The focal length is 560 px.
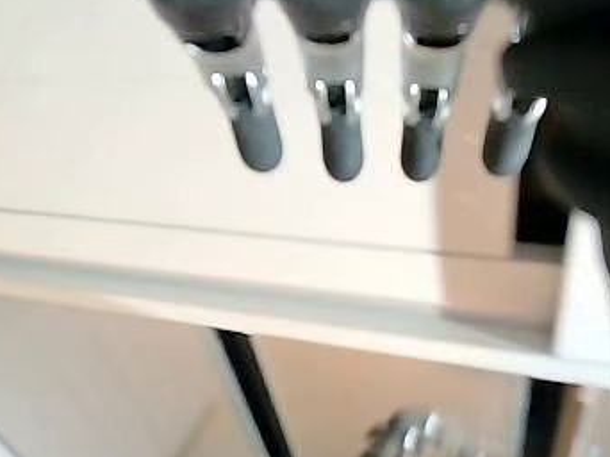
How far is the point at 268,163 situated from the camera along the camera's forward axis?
183 mm

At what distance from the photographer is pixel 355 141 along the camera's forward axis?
187mm

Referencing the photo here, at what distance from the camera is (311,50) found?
0.495 feet

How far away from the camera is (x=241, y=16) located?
116 millimetres

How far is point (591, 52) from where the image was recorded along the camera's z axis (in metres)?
0.057

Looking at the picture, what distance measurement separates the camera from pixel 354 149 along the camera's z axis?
190mm
